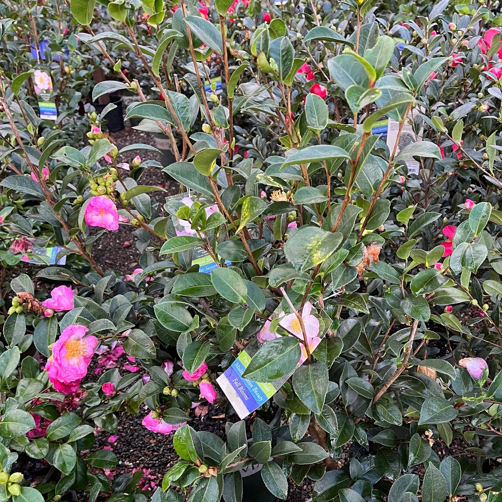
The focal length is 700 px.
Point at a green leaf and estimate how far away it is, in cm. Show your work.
Location: (315, 154)
Edge pixels: (285, 158), (345, 150)
Span in the image = √((345 - 285)² + (158 - 150)²) = 61 px
Actual span ≈ 6.1 cm
Distance = focal length × actual span / span in the image = 700 × 6.1 / 61 = 70.0 cm
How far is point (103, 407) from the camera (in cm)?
98.9
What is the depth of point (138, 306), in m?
1.023
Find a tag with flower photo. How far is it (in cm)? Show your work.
Location: (44, 94)
Edge pixels: (39, 67), (49, 120)
Span in the image = √((49 - 39)² + (120 - 67)²) = 54 px
Actual span ≈ 12.1 cm
Distance = focal length × actual span / span in the image = 700 × 12.1 / 54 = 156.9 cm
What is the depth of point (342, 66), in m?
0.729
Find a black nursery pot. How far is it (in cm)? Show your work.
Location: (112, 114)
Edge pixels: (110, 94), (117, 130)
Span in the image = √((117 - 110)² + (130 - 94)²) = 37 px
Actual span ≈ 12.5 cm
Distance = focal length × actual span / span in the image = 700 × 12.5 / 37 = 236.5 cm
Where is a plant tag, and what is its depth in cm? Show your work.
Location: (404, 140)
Edge pixels: (398, 122), (413, 173)
Span in the image = √((413 - 398)² + (173 - 122)²) = 53 px
Actual span ≈ 9.8 cm
Distance = focal length × actual span / span in the image = 700 × 9.8 / 53 = 129.4 cm
